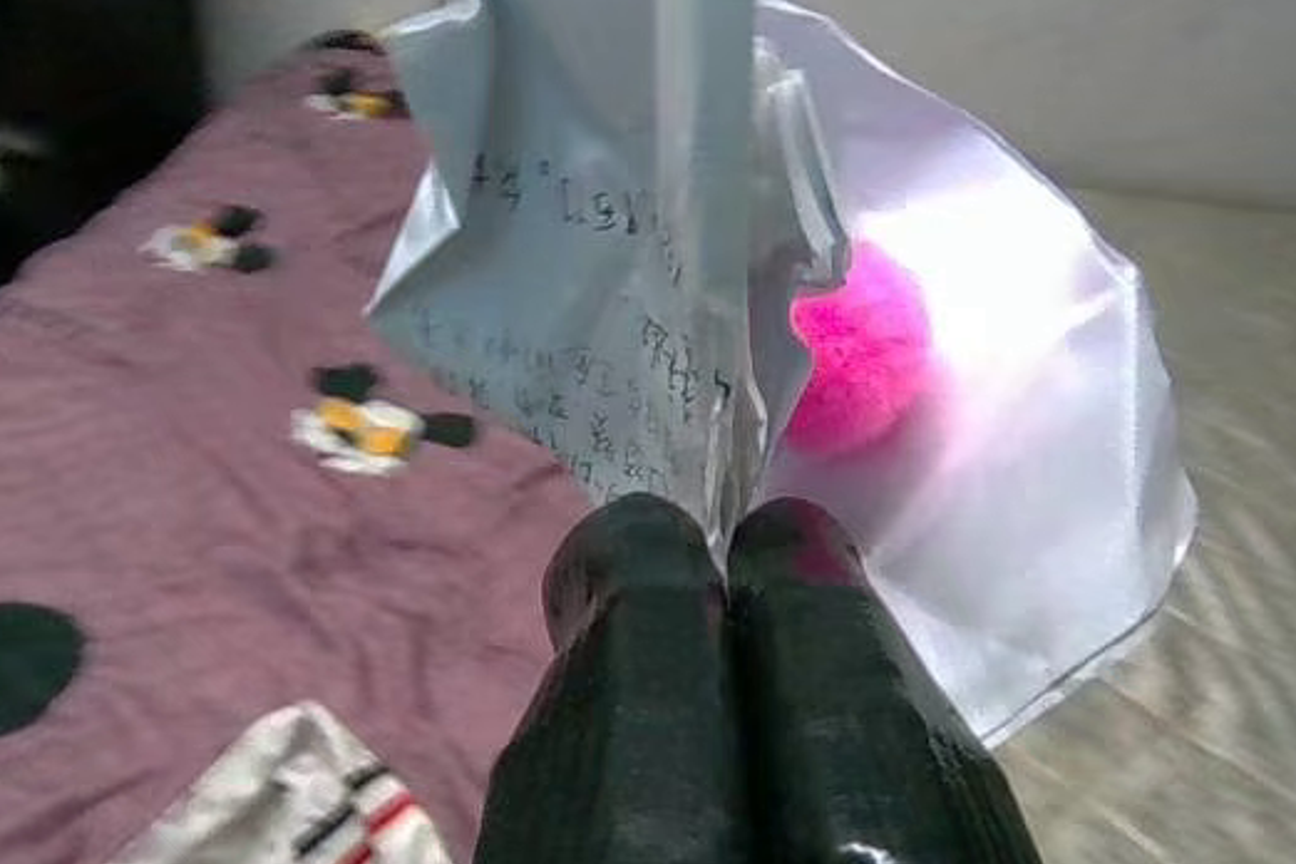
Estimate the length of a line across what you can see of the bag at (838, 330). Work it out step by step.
Physical span ≈ 10.5 cm
Endpoints: (425, 15), (1167, 581)
Span in pixels = sqrt((1167 - 425)^2 + (581 - 15)^2) = 933 px
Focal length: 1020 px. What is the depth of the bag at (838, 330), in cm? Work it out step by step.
Distance = focal length * physical span / span in pixels = 1020 * 10.5 / 933 = 11.5 cm
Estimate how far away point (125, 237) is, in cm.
92.0
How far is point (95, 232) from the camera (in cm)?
92.7
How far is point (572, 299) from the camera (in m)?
0.138
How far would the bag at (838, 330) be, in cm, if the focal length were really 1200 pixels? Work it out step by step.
Distance = focal length * physical span / span in pixels = 1200 * 10.5 / 933 = 13.5 cm
